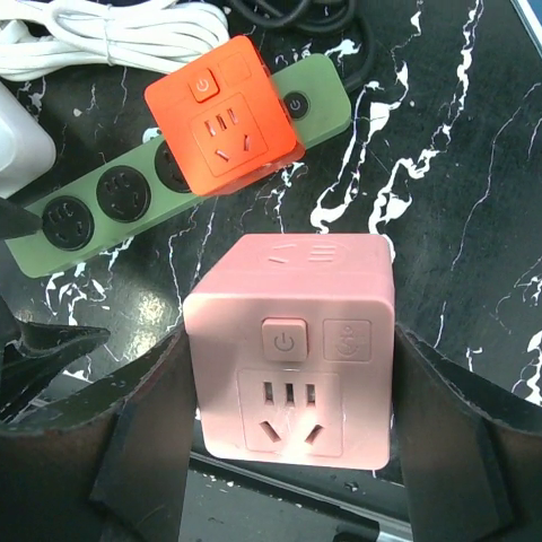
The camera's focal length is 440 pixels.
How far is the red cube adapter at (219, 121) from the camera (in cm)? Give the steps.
Actual size ≈ 6.0 cm
Edge pixels: (169, 147), (278, 92)
Apparent size = √((278 - 169)² + (147 - 92)²) = 122 px
Depth = focal length × actual size / apparent size = 440 × 6.0 / 122 = 21.6 cm
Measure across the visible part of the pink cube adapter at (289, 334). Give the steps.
Actual size ≈ 7.7 cm
Edge pixels: (289, 235), (289, 462)
Apparent size = 462 - 235 = 227 px
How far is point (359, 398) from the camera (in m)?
0.125
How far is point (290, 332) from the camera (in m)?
0.119
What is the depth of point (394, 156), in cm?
29.8
